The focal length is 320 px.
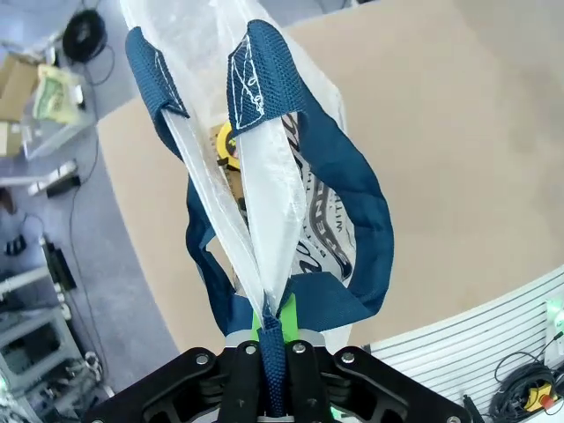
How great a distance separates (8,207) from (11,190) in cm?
12.4

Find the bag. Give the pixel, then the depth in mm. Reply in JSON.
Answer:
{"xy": [291, 176], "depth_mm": 109}

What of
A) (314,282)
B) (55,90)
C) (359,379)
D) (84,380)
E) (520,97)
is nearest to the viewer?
(359,379)

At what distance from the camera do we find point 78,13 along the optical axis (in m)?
1.39

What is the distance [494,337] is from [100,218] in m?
1.83

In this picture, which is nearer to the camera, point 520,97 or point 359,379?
point 359,379

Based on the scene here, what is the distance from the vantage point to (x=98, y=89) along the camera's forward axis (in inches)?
59.10

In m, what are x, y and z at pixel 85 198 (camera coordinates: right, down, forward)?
(-1.113, -0.099, 1.581)

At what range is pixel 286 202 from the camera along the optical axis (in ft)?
0.37

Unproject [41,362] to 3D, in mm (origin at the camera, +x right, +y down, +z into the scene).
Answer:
(-1496, 914, 1433)

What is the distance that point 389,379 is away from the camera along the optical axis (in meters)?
0.09

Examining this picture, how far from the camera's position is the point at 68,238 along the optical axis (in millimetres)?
1655

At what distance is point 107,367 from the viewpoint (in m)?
1.78

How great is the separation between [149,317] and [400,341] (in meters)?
1.41

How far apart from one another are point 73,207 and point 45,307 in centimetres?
80.9

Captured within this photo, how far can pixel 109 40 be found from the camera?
1.44 meters

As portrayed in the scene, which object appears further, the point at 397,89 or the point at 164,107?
the point at 397,89

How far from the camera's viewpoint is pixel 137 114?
0.57 meters
